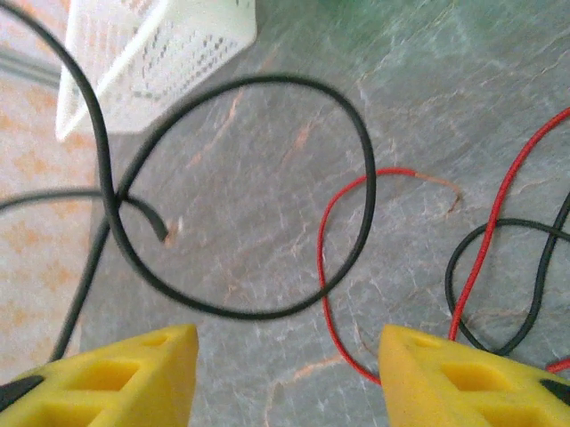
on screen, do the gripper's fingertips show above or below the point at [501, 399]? Above
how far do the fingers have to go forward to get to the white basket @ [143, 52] 26.7 cm
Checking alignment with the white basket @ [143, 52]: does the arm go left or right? Left
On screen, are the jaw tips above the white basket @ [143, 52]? No
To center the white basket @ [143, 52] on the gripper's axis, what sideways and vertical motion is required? Left 12.8 cm / up 6.4 cm
